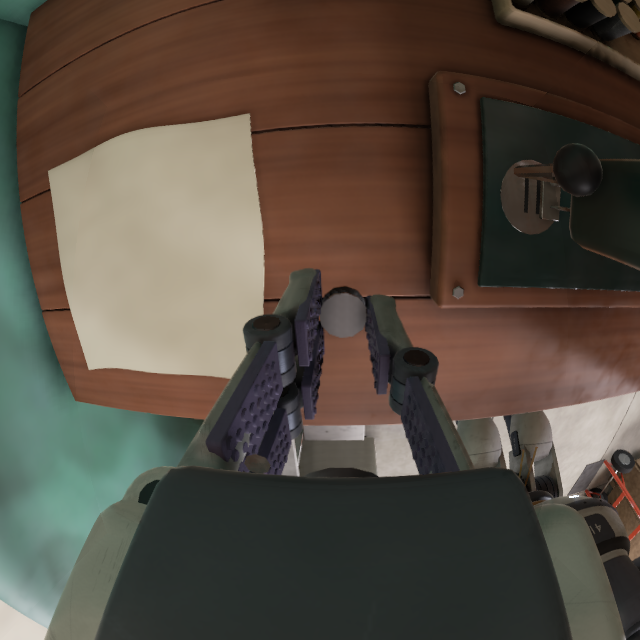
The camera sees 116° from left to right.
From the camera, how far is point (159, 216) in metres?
0.241

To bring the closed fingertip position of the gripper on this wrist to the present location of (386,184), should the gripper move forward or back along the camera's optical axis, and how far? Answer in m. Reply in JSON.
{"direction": "forward", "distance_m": 0.089}

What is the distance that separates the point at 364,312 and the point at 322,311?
19 mm

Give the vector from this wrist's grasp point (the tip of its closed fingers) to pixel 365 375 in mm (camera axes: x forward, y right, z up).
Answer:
(156, 32, -47)

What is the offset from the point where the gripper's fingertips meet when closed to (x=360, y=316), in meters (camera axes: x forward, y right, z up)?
(0.009, 0.008, 0.007)

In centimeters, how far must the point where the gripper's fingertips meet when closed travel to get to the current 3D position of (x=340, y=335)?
1.4

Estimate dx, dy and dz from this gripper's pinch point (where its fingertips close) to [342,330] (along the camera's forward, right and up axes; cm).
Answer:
(1.3, 0.0, 0.0)

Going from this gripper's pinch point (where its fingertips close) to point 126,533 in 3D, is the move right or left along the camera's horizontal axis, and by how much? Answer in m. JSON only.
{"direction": "left", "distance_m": 0.039}

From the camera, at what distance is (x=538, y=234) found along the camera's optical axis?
19.1 centimetres

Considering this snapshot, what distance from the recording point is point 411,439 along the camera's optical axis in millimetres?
84

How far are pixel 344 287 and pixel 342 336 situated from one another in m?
0.023

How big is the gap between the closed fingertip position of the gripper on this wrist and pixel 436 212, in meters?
0.139

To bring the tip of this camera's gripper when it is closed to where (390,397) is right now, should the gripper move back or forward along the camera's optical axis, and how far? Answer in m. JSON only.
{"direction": "back", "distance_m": 0.030}

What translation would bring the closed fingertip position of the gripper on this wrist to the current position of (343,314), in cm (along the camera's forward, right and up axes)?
(0.9, 0.0, 0.7)

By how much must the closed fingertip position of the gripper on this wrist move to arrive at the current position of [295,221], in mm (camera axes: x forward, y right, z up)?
(106, -29, 82)

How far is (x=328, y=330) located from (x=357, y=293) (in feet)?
0.073

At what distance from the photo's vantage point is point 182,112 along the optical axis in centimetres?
20.5

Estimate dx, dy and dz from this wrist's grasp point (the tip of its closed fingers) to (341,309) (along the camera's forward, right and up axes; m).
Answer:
(0.008, -0.001, 0.010)

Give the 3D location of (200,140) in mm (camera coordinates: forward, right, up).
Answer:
(214, -96, 145)

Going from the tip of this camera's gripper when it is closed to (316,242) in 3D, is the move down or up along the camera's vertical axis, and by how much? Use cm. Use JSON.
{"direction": "up", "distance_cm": 6.6}
